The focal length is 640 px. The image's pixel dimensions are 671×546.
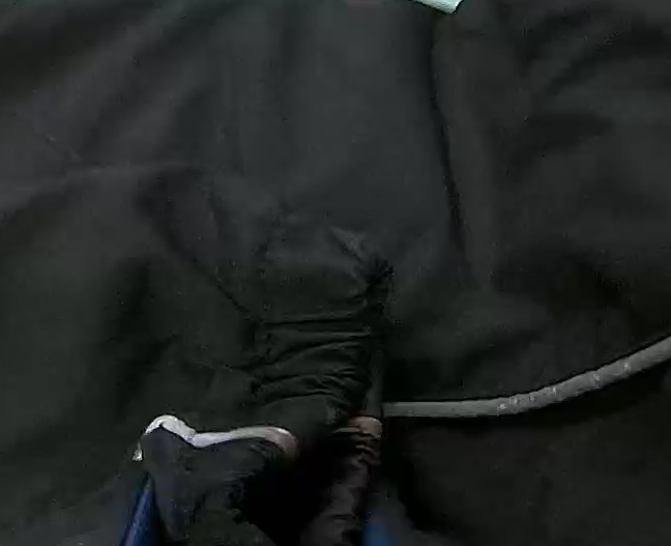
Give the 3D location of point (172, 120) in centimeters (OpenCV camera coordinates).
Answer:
(-4.4, -4.3, 17.0)

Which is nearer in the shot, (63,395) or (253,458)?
(253,458)

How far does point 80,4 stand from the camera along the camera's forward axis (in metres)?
0.196

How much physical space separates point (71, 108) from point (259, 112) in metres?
0.060

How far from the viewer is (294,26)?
0.183 m

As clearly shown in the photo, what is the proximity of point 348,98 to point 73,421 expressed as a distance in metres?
0.105

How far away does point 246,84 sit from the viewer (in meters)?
0.173

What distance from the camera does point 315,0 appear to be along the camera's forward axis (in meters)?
0.188

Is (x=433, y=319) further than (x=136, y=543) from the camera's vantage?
Yes

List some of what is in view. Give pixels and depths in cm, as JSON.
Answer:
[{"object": "bunched sleeve cuff", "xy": [265, 487], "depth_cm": 9.4}]

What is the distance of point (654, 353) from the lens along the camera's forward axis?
0.097 metres

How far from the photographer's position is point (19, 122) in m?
0.180

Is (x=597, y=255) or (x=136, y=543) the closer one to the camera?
(x=136, y=543)

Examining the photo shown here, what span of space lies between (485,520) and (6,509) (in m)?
0.101

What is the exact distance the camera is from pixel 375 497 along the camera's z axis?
3.95 inches

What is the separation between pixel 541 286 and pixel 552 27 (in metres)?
0.062

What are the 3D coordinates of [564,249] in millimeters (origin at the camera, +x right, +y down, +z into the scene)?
(45, -5, 120)

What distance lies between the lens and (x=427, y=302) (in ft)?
0.432
